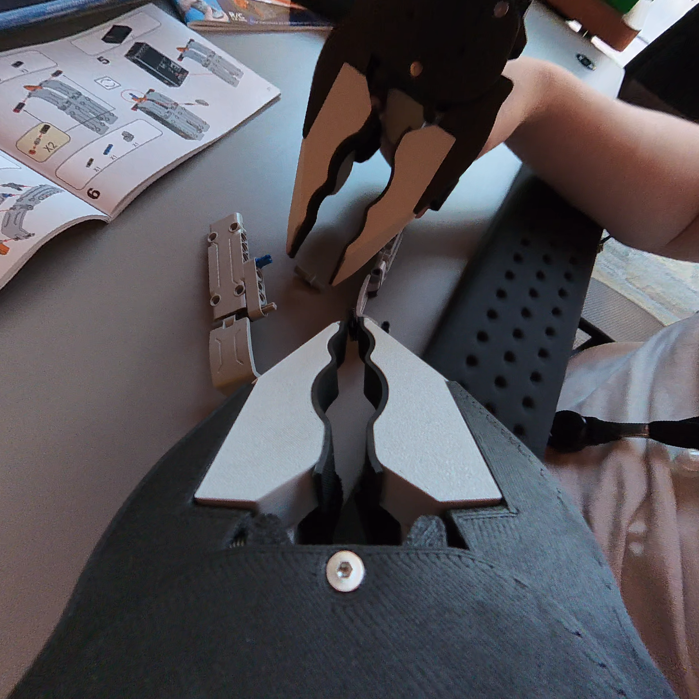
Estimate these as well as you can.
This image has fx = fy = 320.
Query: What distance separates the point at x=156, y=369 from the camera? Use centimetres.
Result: 17.5 cm
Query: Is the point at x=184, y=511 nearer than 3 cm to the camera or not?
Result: no
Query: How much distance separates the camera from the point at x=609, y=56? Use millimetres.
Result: 495 mm
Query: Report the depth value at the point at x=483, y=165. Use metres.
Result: 0.315 m
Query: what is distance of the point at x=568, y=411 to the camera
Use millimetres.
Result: 225 mm
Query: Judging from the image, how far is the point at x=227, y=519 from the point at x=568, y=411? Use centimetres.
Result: 24.5 cm
